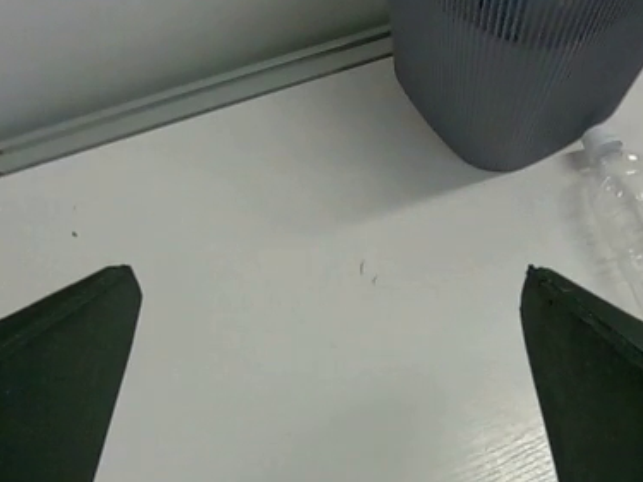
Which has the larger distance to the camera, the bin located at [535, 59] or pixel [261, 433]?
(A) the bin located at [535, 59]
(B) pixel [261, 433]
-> (B)
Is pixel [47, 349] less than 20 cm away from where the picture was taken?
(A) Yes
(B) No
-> (A)
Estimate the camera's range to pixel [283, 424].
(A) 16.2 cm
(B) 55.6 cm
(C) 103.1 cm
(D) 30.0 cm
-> (B)
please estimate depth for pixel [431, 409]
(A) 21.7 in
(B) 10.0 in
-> (A)
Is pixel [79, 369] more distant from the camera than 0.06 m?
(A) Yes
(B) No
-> (A)
